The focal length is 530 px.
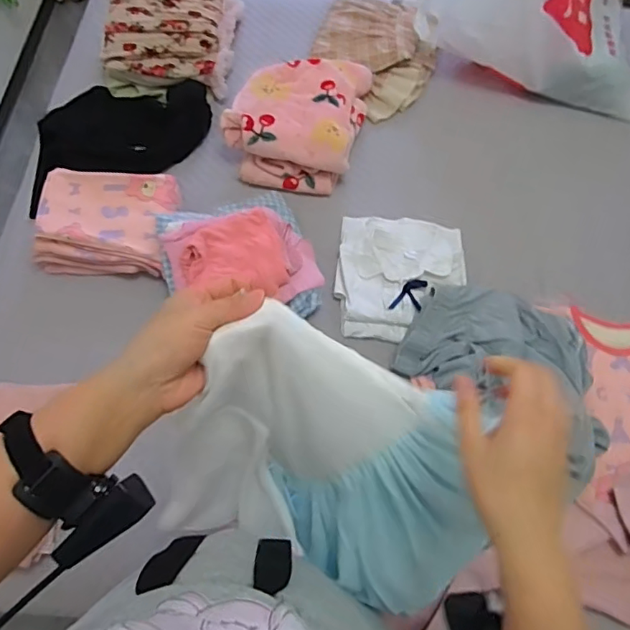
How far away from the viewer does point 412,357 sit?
0.958 m

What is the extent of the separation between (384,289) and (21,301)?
2.269 ft

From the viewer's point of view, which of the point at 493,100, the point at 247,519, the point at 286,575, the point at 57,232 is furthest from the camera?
the point at 493,100

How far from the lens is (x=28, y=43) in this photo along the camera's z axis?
6.012 ft

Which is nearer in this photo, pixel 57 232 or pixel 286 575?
pixel 286 575

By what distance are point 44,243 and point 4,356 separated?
0.229m

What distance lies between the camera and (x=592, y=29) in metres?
1.130

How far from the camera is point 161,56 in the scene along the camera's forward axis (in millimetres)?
1127

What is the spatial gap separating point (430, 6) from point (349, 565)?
1162mm

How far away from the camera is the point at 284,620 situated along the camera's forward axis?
390 millimetres

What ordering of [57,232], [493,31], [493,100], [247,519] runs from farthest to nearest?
[493,100], [493,31], [57,232], [247,519]

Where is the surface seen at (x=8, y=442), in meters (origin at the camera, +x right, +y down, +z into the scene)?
(-0.209, 0.085, 0.360)

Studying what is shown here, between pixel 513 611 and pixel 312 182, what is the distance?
87.8 cm

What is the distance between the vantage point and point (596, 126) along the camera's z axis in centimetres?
118.8

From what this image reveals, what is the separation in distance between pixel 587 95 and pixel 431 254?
540 mm

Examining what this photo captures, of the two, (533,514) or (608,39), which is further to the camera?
(608,39)

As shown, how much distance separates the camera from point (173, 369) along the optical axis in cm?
38.2

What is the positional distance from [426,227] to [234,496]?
69.2 cm

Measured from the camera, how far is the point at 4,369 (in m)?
0.979

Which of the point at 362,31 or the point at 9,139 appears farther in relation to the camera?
the point at 9,139

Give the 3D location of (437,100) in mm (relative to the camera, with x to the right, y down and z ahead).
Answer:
(278, -499, 1207)

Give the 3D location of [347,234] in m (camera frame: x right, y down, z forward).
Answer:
(0.062, -0.166, 1.057)

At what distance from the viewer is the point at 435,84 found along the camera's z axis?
121.7 centimetres
